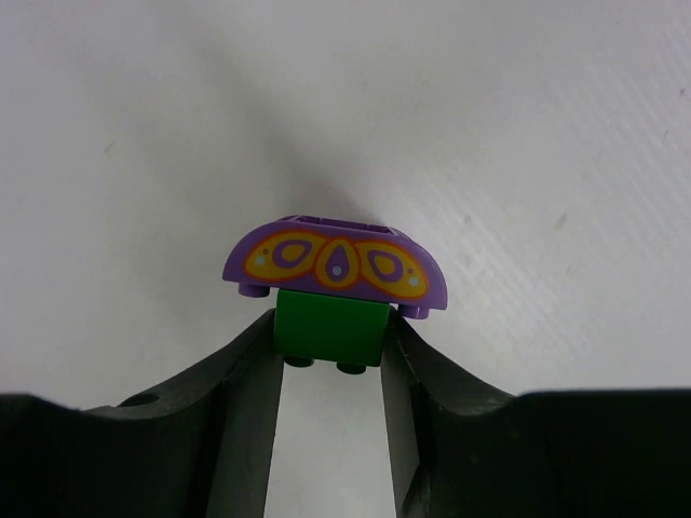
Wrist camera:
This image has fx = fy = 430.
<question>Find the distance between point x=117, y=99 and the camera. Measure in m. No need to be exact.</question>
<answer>Roughly 0.16 m.</answer>
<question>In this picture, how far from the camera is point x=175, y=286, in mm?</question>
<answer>About 173 mm from the camera.</answer>
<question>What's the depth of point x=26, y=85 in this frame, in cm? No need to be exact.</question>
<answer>Depth: 16 cm.</answer>
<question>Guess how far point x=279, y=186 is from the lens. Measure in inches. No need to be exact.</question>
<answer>Estimated at 7 in.</answer>
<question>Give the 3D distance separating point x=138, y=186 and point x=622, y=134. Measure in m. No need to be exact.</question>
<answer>Just about 0.19 m.</answer>
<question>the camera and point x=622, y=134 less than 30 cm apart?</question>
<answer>yes</answer>
